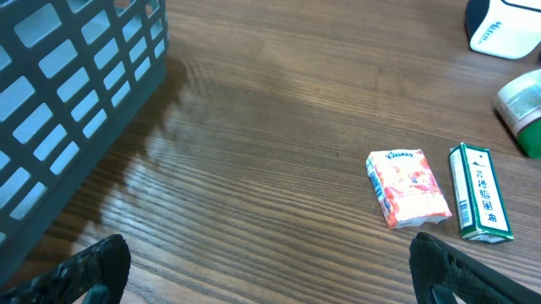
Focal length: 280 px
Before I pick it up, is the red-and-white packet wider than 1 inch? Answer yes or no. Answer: yes
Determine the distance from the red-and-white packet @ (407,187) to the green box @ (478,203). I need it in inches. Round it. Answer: I'd say 3 inches.
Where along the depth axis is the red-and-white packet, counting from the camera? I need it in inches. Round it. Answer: Looks like 10 inches.
